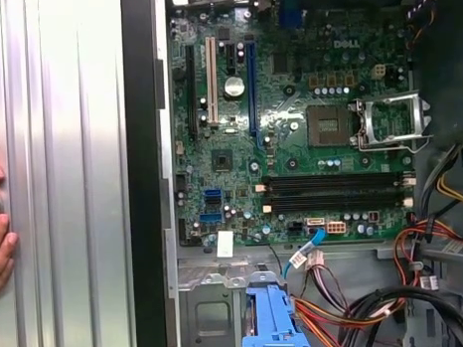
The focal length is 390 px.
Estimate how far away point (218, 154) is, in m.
0.400
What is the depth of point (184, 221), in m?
0.399
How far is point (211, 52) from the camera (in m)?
0.393
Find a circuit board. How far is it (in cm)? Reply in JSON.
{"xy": [263, 89], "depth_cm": 40.1}
